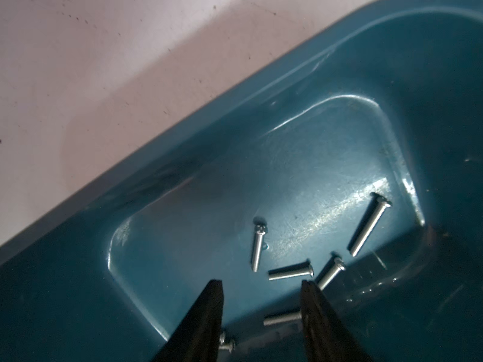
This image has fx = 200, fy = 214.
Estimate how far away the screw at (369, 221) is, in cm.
13.2
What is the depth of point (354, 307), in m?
0.147
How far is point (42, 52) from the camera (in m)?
0.118
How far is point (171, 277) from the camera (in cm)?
15.4
